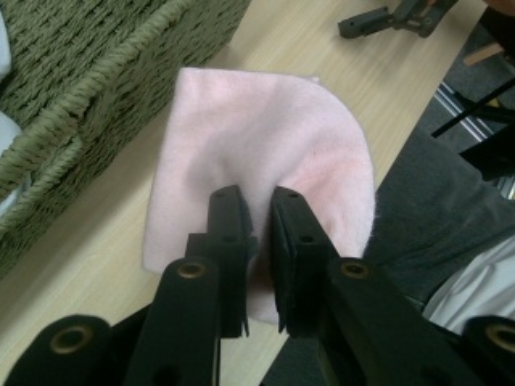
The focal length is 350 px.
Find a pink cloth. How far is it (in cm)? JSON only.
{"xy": [264, 132], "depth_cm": 11.8}
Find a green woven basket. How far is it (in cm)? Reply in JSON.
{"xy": [113, 60], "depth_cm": 12.2}
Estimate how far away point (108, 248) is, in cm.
22.7
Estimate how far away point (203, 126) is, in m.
0.131
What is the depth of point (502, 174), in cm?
52.1
